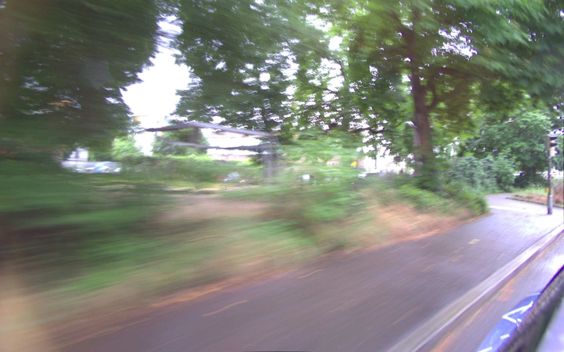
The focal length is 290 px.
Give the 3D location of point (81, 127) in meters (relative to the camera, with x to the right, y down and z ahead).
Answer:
(-2.54, -0.56, 3.76)

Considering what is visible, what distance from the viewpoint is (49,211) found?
3297mm

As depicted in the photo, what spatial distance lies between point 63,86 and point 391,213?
285 inches

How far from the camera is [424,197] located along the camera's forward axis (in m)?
8.79

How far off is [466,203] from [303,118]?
1385 cm

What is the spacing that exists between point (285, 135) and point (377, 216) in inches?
660

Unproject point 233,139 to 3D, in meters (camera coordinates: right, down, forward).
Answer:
(-7.96, -5.82, 52.48)

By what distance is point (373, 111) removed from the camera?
15.3 m

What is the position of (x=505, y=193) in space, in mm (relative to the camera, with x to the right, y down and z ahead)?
(15447, 1336, 19802)

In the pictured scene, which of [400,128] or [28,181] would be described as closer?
[28,181]

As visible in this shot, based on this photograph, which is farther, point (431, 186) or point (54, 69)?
point (431, 186)

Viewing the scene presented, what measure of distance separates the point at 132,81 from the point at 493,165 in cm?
2431

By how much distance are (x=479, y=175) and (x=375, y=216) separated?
17.5 metres

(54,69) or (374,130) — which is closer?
(54,69)

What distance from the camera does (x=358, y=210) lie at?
6.60 meters

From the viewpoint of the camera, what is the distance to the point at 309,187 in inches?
200

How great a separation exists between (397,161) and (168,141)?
14.7 meters

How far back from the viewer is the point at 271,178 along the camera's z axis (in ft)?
17.0

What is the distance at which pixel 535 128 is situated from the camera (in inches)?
855

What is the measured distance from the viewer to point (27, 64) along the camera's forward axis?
321 centimetres

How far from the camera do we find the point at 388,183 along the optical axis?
31.3 feet

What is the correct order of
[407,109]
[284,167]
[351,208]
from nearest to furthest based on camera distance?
[284,167] → [351,208] → [407,109]

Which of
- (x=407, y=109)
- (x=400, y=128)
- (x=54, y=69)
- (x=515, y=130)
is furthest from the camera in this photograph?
(x=515, y=130)
